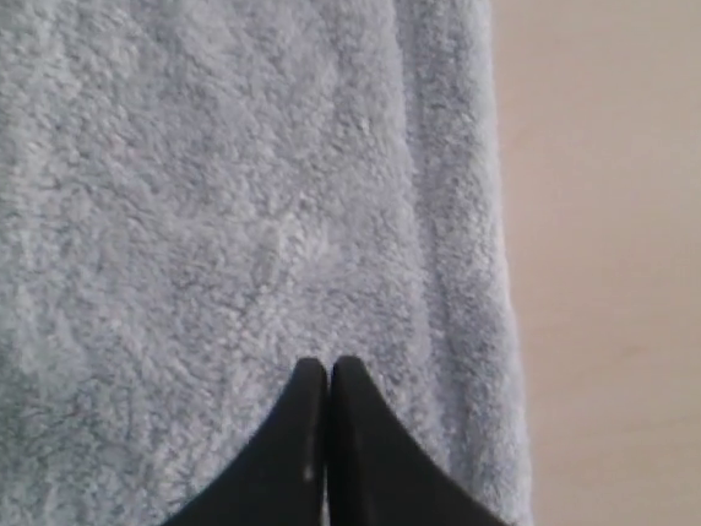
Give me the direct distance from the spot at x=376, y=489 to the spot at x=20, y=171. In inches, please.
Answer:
4.8
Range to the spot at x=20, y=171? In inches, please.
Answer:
5.8
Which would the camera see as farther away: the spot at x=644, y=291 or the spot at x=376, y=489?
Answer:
spot at x=644, y=291
